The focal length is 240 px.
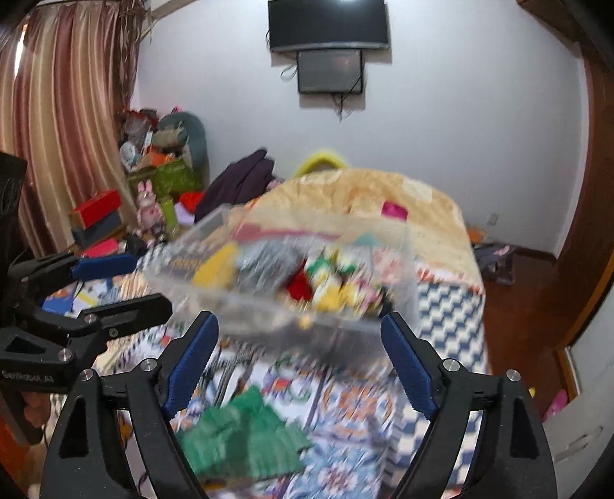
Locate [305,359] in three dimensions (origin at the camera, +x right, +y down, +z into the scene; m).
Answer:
(-0.001, 0.099, 0.202)

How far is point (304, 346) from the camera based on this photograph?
187 mm

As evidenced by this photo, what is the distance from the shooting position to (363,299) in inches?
6.33

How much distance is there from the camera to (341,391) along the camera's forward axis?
0.580 ft

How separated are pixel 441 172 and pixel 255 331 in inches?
62.20

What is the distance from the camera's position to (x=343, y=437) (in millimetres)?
141

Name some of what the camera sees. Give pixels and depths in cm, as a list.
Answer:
- green cloth [242, 437]: 12.3 cm

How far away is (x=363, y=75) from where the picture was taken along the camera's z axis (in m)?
1.153

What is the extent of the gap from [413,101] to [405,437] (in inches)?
61.83

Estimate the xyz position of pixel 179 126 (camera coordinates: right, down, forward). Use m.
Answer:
(-0.927, -0.914, 1.436)

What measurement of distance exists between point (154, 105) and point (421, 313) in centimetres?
231.6

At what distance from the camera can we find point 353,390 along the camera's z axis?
17.7 cm

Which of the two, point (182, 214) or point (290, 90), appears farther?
point (290, 90)

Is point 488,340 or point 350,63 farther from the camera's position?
point 350,63

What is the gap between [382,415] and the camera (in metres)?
0.155

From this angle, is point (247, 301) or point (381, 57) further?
point (381, 57)

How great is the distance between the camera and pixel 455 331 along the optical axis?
0.703 ft

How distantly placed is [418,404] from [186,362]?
0.272 ft
